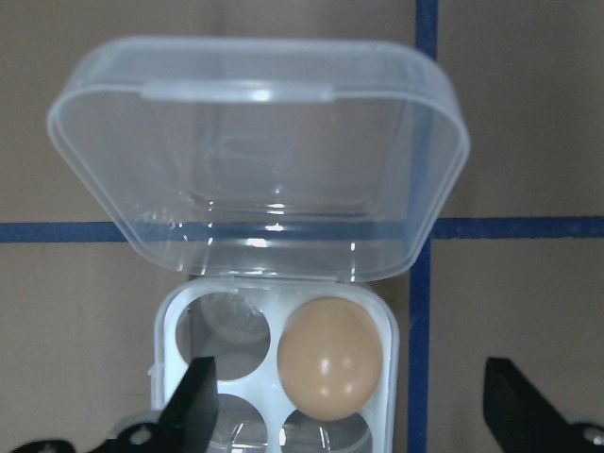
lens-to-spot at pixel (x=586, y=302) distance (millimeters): 191
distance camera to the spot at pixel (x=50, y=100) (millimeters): 190
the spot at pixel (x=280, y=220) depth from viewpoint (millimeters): 190
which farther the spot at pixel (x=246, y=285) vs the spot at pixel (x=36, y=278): spot at pixel (x=36, y=278)
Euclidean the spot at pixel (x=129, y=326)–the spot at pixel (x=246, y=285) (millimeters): 73
